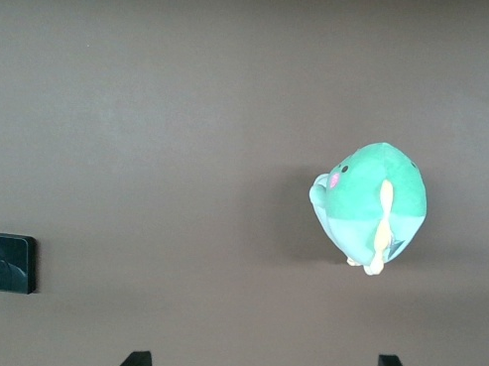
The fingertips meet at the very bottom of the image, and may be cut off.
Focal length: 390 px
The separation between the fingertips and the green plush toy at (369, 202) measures 23.0 centimetres.
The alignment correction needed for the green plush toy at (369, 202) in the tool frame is 8.4 centimetres to the right and 5.6 centimetres up.
